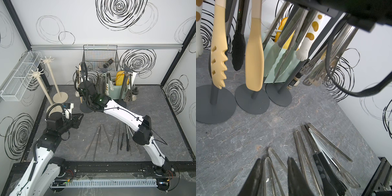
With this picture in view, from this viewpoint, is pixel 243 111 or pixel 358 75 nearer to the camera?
pixel 243 111

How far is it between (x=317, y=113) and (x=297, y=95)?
5.30 inches

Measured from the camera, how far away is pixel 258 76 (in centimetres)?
15.7

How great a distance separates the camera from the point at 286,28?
0.23 metres

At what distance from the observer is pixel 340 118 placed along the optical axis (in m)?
0.71

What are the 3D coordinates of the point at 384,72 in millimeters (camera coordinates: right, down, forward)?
(476, -128, 697)

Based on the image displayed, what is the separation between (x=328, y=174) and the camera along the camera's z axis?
1.329 ft

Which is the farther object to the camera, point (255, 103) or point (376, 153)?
point (376, 153)

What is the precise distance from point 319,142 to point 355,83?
49.3 centimetres

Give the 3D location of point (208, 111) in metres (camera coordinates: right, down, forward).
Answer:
(-0.252, 0.038, 0.291)

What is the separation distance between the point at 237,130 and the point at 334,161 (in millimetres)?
391

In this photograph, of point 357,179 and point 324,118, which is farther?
point 324,118

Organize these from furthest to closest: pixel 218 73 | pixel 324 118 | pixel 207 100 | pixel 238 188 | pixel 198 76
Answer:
pixel 324 118, pixel 198 76, pixel 207 100, pixel 238 188, pixel 218 73

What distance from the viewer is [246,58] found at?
0.483ft

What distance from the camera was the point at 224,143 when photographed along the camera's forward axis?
27.4cm

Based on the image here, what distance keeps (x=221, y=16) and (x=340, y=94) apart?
2.778 ft

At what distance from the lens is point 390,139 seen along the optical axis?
0.70m

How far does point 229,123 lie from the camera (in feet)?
1.02

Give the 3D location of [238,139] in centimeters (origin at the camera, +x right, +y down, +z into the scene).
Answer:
(-16.4, 11.4, 30.2)

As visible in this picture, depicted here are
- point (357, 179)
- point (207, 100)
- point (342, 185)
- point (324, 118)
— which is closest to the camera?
point (207, 100)

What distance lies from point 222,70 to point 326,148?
0.46 metres

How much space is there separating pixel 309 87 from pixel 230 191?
0.61m

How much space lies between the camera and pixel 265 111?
417 mm
